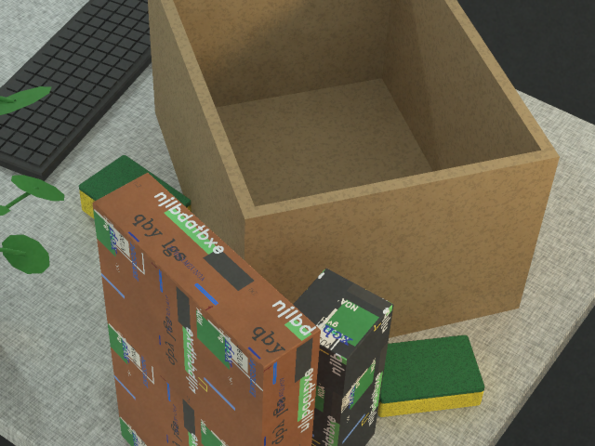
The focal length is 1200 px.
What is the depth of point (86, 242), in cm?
130.4
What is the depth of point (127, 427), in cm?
111.0
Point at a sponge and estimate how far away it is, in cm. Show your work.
Pixel: (429, 376)
Endpoints: (423, 339), (432, 410)
Span in the image = √((432 − 423)² + (410 − 339)²) = 72 px
Actual span ≈ 7.2 cm
Distance = focal length × actual span / span in the image = 1200 × 7.2 / 72 = 120.0 cm
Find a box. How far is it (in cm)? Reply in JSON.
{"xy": [198, 332], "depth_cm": 86.5}
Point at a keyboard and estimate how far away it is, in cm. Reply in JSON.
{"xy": [77, 82], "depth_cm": 146.1}
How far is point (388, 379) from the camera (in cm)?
115.7
